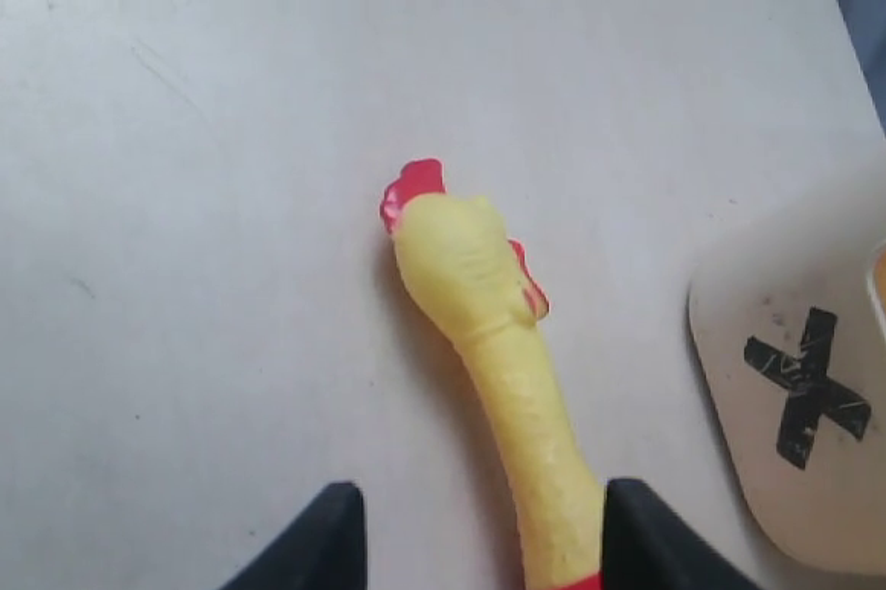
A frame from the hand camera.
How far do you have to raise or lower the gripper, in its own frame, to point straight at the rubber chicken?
Up 0.3 cm.
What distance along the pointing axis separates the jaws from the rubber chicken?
~13.9 cm.
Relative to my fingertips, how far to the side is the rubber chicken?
Left 0.4 cm.
